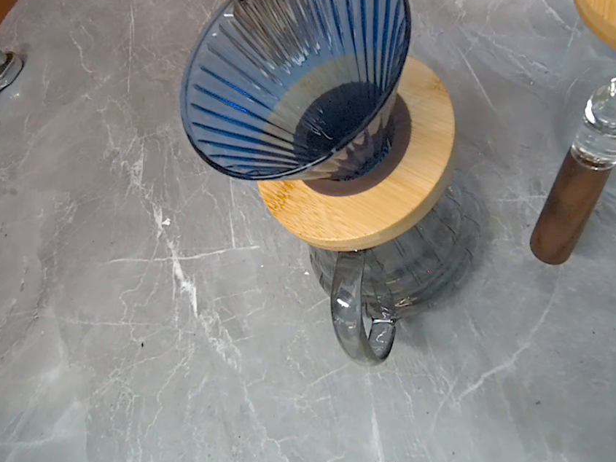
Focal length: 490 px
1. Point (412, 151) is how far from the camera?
21.6cm.
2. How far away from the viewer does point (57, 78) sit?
56.2cm.
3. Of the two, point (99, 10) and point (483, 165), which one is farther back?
Point (99, 10).
